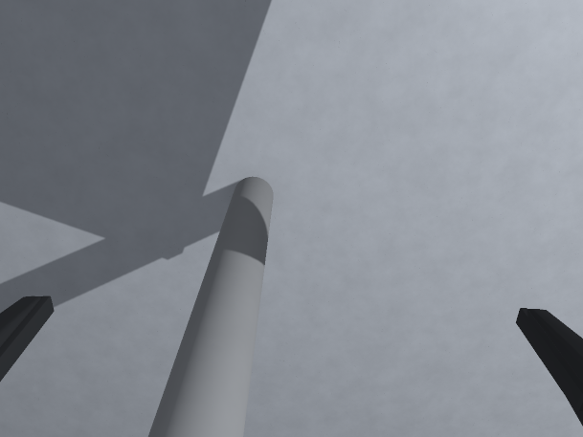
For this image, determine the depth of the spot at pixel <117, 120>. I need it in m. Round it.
0.97 metres.
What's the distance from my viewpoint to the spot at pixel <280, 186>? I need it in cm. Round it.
103 centimetres.
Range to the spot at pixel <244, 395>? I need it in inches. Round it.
19 inches.
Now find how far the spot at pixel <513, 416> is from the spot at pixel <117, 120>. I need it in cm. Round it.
131 centimetres.
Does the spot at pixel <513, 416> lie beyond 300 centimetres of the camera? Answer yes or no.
No.
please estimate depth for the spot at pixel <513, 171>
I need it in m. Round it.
1.01 metres.
